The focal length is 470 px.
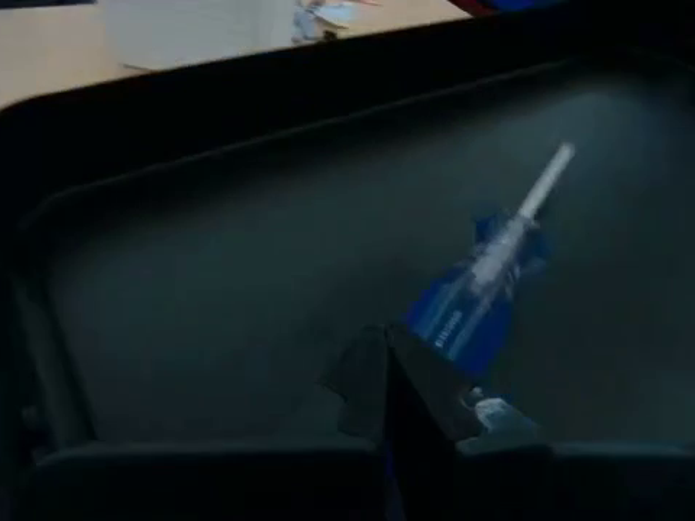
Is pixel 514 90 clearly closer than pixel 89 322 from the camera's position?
No

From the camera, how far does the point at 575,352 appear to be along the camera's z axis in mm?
158

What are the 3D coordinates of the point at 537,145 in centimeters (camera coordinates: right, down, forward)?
(9.8, -5.9, 24.3)

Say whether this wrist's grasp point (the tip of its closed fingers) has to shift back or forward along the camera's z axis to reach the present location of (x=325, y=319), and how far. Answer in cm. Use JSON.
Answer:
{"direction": "forward", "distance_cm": 4.6}

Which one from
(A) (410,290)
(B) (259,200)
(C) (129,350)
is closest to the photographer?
(C) (129,350)

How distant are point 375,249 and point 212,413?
8.4 centimetres

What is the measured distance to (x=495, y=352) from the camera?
0.154 meters

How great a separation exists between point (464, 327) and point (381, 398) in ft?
0.287

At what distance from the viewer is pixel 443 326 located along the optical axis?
0.150 metres

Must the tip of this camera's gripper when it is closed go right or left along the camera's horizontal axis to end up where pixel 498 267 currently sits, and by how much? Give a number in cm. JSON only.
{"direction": "right", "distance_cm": 4.6}

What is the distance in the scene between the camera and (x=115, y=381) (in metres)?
0.133

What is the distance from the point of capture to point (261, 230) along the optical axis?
0.592ft

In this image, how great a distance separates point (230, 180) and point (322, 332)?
0.084 m

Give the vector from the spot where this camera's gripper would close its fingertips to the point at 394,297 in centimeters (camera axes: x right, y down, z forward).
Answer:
(0.8, -0.7, 5.6)

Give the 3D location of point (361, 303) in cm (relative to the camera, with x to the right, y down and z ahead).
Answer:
(0.5, 1.5, 16.2)

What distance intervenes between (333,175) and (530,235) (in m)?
0.086

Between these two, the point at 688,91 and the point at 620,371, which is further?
the point at 688,91

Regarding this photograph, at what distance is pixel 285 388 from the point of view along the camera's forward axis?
13.8 centimetres

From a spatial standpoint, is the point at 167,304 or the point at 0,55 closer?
the point at 167,304

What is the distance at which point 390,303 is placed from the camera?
0.537 ft

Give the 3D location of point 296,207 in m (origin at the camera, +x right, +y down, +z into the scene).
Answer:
(-0.021, -0.021, 0.191)

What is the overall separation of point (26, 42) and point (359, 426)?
1298 millimetres

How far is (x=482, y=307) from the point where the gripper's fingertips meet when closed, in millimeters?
60

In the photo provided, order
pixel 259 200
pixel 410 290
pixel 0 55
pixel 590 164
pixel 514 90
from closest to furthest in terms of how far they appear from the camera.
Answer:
pixel 410 290
pixel 259 200
pixel 590 164
pixel 514 90
pixel 0 55

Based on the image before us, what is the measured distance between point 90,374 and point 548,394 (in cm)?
13.8

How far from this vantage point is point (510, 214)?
0.200 metres

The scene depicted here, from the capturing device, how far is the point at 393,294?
166mm
